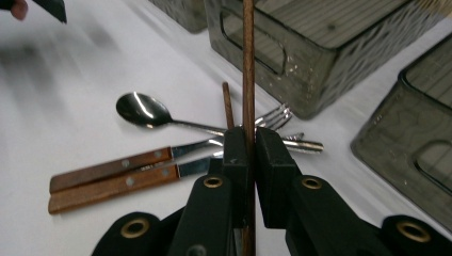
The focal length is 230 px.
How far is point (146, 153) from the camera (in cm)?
18.9
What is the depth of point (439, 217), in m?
0.147
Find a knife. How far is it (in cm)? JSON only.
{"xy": [69, 200], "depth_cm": 17.0}
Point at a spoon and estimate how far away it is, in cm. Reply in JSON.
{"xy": [140, 109], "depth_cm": 21.4}
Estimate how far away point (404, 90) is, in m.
0.122
